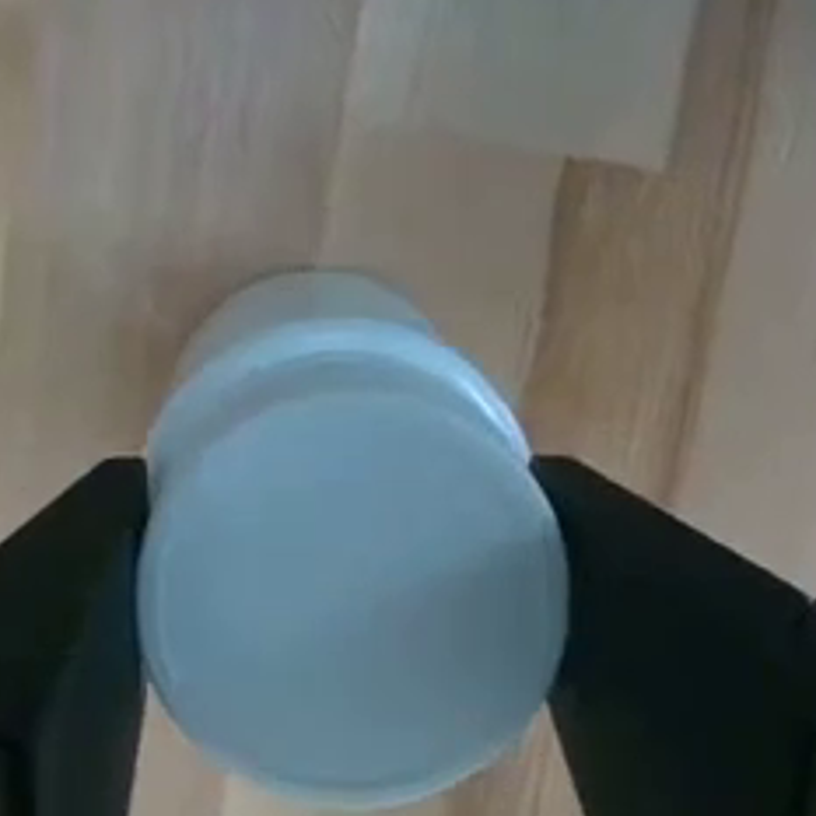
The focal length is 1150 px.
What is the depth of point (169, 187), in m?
0.158
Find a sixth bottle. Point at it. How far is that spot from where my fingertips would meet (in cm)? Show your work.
Where the fingertips would meet: pixel (363, 524), depth ≈ 10.9 cm
Sixth bottle: pixel (351, 576), depth ≈ 9.2 cm
Forward = object depth - fingertip depth = 9.2 - 10.9 = -1.7 cm
Right of the fingertips ≈ -0.3 cm
Down from the fingertips ≈ 0.1 cm
Distance = √(forward² + right² + down²) = √((-1.7)² + (-0.3)² + 0.1²) = 1.7 cm
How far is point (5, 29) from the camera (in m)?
0.156
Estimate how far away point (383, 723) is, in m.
0.093
